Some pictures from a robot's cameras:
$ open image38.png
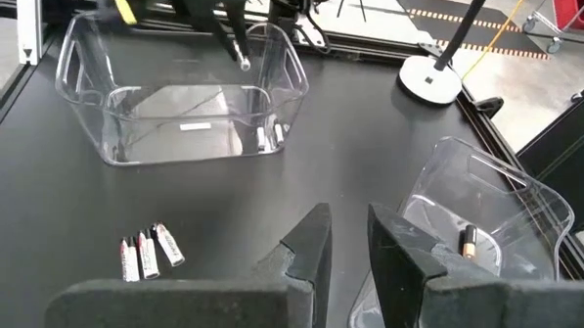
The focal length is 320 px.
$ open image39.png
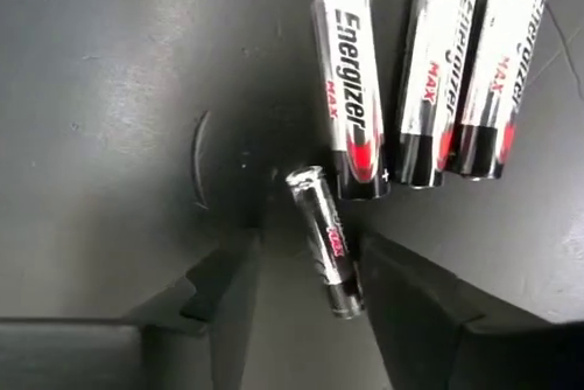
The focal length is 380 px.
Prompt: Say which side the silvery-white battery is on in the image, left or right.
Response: Right

